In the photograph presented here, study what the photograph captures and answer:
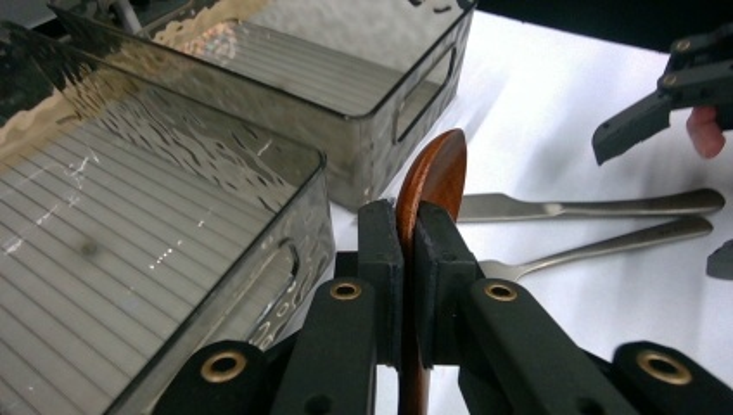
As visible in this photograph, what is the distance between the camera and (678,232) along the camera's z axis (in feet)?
0.713

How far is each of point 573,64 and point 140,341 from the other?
0.377 meters

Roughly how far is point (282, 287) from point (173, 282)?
0.260ft

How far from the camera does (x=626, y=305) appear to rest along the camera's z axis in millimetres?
195

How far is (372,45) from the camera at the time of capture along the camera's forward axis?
321 mm

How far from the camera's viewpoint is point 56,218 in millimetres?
239

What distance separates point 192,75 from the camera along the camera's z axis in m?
0.220

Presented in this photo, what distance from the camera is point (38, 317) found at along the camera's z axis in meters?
0.200

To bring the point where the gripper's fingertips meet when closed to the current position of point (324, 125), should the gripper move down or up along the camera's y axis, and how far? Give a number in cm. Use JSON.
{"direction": "up", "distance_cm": 4.7}

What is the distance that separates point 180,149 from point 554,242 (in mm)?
236

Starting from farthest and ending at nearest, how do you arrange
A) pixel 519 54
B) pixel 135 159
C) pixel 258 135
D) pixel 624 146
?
pixel 519 54 → pixel 135 159 → pixel 624 146 → pixel 258 135

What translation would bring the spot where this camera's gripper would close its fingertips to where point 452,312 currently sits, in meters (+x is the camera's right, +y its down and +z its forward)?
(0.007, 0.014, -0.037)

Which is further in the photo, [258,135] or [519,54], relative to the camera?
[519,54]

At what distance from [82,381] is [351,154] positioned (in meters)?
0.172

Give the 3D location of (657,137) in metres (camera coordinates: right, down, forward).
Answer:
(0.211, -0.050, 0.268)

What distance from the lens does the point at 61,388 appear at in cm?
17.8

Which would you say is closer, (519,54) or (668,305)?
(668,305)

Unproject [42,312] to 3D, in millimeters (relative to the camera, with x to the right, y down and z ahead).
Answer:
(-176, 57, 202)

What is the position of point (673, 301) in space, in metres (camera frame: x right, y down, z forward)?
(0.163, 0.050, 0.196)

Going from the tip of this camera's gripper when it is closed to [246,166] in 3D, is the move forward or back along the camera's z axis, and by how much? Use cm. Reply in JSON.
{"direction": "forward", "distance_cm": 9.3}

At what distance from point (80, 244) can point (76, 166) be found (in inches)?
2.81

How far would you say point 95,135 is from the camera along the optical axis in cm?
28.3

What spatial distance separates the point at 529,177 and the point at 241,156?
7.19 inches

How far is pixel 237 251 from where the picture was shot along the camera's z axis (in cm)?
22.1

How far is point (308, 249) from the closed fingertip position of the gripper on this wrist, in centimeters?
7.8

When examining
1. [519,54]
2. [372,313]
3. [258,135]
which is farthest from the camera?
[519,54]

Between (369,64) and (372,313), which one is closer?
(372,313)
